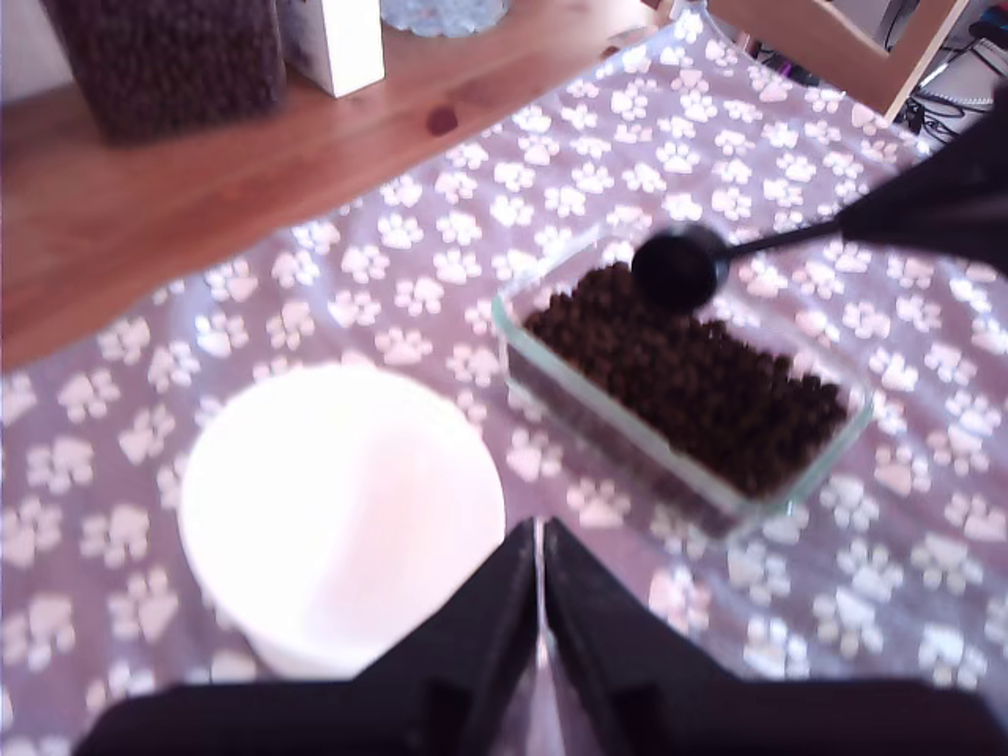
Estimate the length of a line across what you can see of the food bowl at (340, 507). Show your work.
Physical size ≈ 13.1 cm
Edge pixels: (216, 606), (450, 405)
Size in pixels = √((450 − 216)² + (606 − 405)²) = 308 px
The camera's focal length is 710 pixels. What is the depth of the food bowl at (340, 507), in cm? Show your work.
Distance from the camera = focal length × physical size ÷ size in pixels = 710 × 13.1 ÷ 308 = 30.2 cm
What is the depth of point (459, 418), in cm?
33.3
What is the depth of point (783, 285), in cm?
49.4
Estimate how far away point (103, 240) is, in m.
0.473
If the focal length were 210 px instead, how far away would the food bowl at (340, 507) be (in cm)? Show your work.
Distance from the camera = focal length × physical size ÷ size in pixels = 210 × 13.1 ÷ 308 = 8.9 cm
